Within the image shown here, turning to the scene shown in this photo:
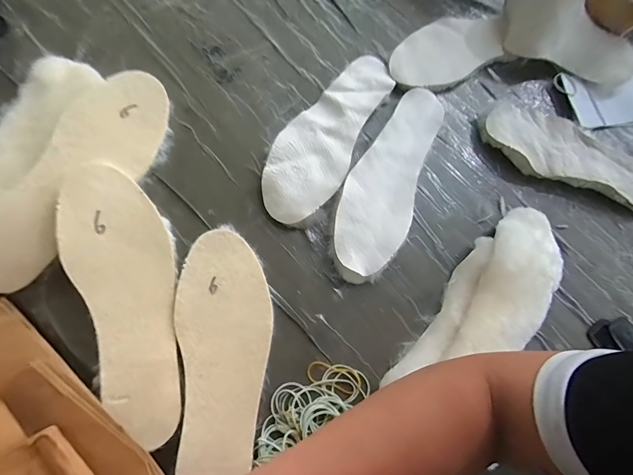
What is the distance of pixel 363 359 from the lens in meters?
0.379

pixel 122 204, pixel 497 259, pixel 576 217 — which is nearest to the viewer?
pixel 122 204

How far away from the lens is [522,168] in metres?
0.464

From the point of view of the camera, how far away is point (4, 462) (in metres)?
0.259

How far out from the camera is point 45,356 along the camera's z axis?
0.309 m

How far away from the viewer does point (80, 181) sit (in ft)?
1.102

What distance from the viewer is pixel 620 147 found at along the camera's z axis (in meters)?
0.487

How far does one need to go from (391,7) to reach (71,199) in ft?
1.631

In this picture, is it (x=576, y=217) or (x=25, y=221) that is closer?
(x=25, y=221)

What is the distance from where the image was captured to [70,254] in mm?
327

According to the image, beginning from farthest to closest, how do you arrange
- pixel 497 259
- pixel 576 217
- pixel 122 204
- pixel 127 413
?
pixel 576 217, pixel 497 259, pixel 122 204, pixel 127 413

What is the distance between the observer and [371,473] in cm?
23.6

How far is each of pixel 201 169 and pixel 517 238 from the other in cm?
37.9

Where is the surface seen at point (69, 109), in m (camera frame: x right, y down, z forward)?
(-0.264, -0.137, 0.365)

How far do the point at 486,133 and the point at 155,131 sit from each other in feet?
1.389

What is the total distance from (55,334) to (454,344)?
1.348 feet

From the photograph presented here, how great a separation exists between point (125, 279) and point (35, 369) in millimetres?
100

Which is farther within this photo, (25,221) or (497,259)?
(497,259)

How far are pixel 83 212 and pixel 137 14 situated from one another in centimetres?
29.0

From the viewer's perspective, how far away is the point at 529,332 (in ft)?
1.281

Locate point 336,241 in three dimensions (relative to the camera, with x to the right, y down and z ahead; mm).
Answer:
(23, 4, 395)

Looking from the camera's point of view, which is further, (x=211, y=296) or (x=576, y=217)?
(x=576, y=217)

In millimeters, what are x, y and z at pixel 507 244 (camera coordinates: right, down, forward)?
(221, 8, 395)
